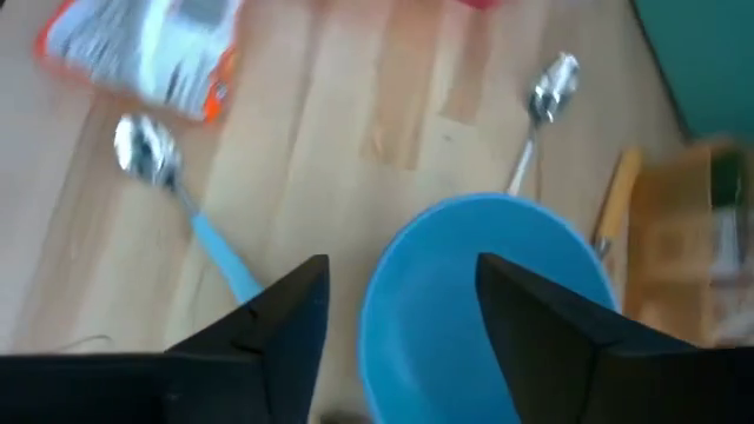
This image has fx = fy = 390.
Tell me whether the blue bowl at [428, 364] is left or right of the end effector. right
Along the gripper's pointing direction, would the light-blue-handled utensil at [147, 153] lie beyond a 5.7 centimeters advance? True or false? True.
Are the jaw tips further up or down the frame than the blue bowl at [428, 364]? Up.
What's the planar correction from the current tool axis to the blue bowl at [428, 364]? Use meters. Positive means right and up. (0.023, -0.123)
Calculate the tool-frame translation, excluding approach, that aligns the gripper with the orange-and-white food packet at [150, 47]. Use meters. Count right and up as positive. (-0.133, 0.065)
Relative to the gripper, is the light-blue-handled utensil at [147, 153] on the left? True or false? True.
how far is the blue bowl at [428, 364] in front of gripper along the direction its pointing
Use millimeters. 98
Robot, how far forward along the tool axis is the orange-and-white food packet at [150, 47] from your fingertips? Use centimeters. 12.8
